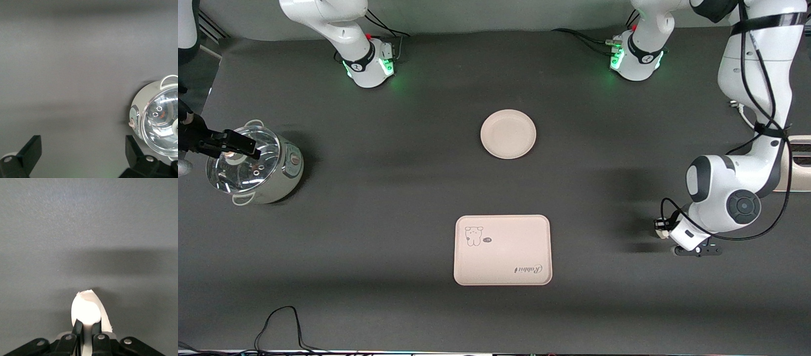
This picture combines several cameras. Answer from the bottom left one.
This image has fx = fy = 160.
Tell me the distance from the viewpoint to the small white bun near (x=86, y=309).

The small white bun near (x=86, y=309) sits about 14.2 cm away.

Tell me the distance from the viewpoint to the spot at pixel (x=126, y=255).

The spot at pixel (x=126, y=255) sits about 17.7 cm away.

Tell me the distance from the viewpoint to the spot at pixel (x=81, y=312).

The spot at pixel (x=81, y=312) sits about 14.3 cm away.

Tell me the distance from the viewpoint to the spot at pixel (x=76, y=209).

The spot at pixel (x=76, y=209) sits about 17.1 cm away.

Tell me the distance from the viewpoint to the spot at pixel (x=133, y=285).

The spot at pixel (x=133, y=285) sits about 18.3 cm away.

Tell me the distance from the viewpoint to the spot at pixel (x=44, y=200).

The spot at pixel (x=44, y=200) sits about 17.1 cm away.

